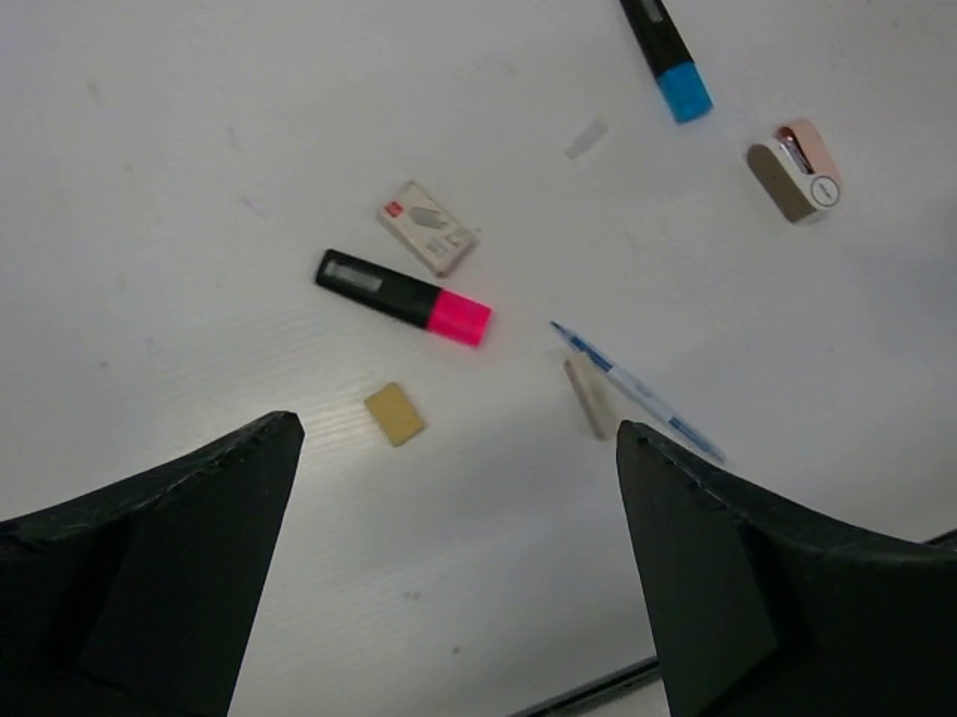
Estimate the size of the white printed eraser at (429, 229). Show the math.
True size ≈ 5.3 cm
Edge pixels: (395, 196), (459, 258)
Size in pixels = √((459 - 395)² + (258 - 196)²) = 89 px
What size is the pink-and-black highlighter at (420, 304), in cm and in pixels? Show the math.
True size ≈ 10.4 cm
Edge pixels: (319, 265), (485, 329)
Size in pixels = √((485 - 319)² + (329 - 265)²) = 178 px
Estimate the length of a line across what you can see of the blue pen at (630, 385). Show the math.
True size ≈ 13.9 cm
Edge pixels: (551, 322), (724, 461)
Size in pixels = √((724 - 551)² + (461 - 322)²) = 222 px
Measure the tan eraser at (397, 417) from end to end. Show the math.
True size ≈ 3.2 cm
Edge pixels: (379, 391), (411, 437)
Size in pixels = √((411 - 379)² + (437 - 391)²) = 56 px
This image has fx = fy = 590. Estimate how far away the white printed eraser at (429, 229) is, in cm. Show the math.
Distance = focal length · true size / size in pixels = 590 · 5.3 / 89 = 35.1 cm
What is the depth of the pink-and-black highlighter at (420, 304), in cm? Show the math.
Distance = focal length · true size / size in pixels = 590 · 10.4 / 178 = 34.5 cm
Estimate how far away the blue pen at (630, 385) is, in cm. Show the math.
Distance = focal length · true size / size in pixels = 590 · 13.9 / 222 = 36.9 cm
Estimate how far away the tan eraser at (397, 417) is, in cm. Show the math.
Distance = focal length · true size / size in pixels = 590 · 3.2 / 56 = 33.7 cm
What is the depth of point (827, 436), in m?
0.38
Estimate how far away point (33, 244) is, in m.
0.34
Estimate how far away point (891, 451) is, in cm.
38.2
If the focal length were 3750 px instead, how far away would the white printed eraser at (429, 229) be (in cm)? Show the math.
Distance = focal length · true size / size in pixels = 3750 · 5.3 / 89 = 223.3 cm
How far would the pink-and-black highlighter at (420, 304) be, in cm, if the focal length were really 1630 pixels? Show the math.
Distance = focal length · true size / size in pixels = 1630 · 10.4 / 178 = 95.2 cm
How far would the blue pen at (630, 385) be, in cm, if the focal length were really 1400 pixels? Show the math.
Distance = focal length · true size / size in pixels = 1400 · 13.9 / 222 = 87.7 cm
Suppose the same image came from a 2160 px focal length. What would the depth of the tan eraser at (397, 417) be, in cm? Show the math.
Distance = focal length · true size / size in pixels = 2160 · 3.2 / 56 = 123.4 cm
